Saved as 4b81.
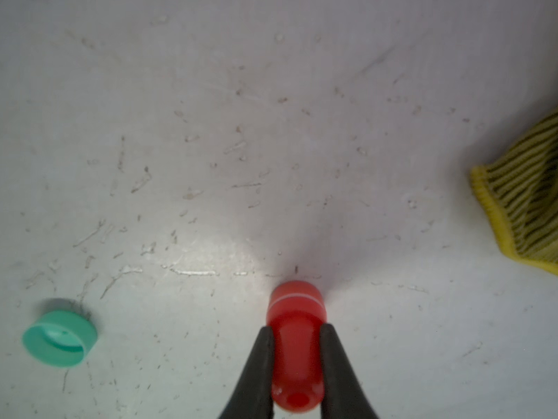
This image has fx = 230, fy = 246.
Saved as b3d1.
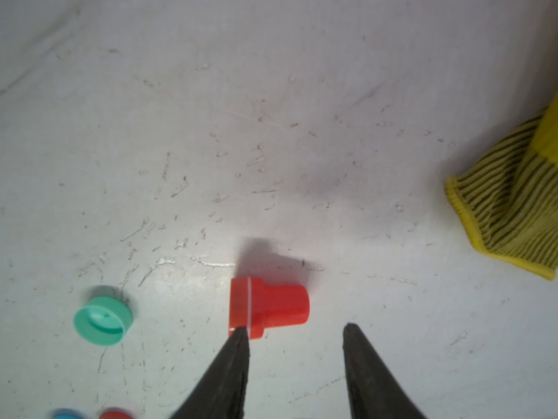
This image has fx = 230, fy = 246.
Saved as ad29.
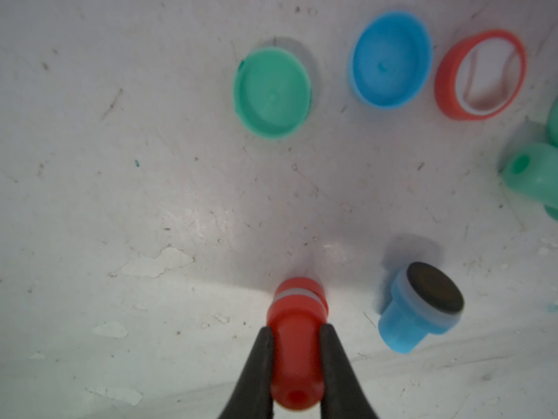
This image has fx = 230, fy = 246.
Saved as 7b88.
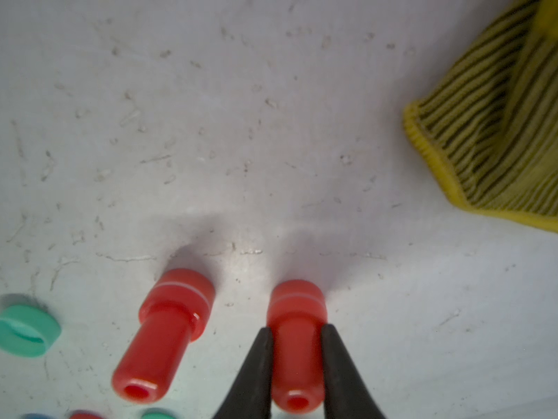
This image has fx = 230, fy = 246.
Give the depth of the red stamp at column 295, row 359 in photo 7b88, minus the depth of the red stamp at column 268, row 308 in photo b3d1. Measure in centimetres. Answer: -3.6
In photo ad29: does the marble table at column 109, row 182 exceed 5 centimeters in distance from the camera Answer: Yes
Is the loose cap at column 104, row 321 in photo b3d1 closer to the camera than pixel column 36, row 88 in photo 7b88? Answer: No
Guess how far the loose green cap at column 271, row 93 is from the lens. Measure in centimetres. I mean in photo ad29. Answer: 8.3
